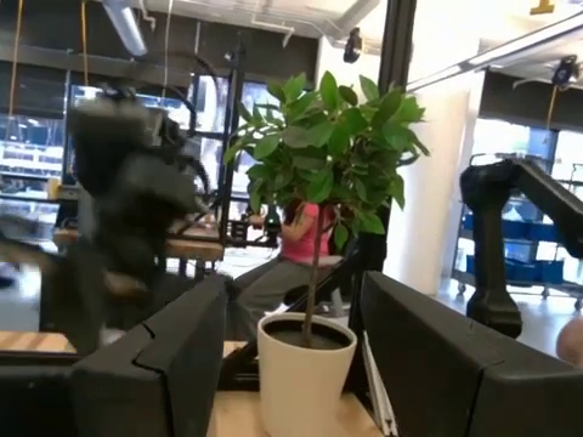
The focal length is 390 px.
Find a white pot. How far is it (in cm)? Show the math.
Location: (303, 372)
Opposite edges: (260, 375), (346, 375)
Apparent size = 346 − 260 = 86 px
Actual size ≈ 11.4 cm
Depth = focal length × actual size ÷ apparent size = 390 × 11.4 ÷ 86 = 51.7 cm
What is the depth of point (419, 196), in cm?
409.0
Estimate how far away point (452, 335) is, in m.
0.069
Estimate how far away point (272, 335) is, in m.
0.561
